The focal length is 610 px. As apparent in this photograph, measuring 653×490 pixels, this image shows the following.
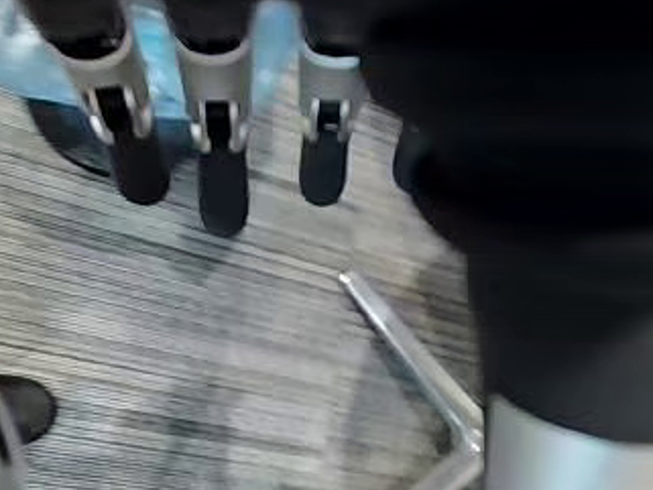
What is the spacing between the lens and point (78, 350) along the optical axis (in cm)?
53.5

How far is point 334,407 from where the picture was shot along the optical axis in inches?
24.79

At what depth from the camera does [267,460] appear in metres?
0.584

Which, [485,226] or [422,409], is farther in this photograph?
[422,409]

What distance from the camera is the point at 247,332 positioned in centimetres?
60.9

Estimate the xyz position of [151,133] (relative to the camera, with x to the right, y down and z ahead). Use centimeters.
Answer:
(-4.3, -2.7, 15.3)

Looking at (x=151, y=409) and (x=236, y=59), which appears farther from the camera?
(x=151, y=409)

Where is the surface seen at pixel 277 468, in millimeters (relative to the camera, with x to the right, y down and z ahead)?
(-49, 222, 587)

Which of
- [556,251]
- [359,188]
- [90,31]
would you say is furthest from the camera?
[359,188]

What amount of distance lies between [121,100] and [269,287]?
49.2cm

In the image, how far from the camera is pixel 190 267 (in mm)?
601

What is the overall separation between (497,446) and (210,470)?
0.540 meters

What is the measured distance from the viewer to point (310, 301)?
648mm

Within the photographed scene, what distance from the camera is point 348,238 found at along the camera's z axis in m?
0.689

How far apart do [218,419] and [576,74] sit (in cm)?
56.7

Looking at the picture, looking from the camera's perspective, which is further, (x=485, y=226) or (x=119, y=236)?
(x=119, y=236)

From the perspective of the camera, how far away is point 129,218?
0.588 metres

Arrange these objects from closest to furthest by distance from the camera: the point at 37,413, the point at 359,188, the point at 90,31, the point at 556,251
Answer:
the point at 556,251 < the point at 90,31 < the point at 37,413 < the point at 359,188

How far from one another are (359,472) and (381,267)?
0.227m

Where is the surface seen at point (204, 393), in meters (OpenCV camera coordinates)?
(-0.119, 0.143, 0.574)

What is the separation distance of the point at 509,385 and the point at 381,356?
0.614 metres

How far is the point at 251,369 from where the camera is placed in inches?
23.68

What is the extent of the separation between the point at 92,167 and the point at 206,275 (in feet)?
0.479
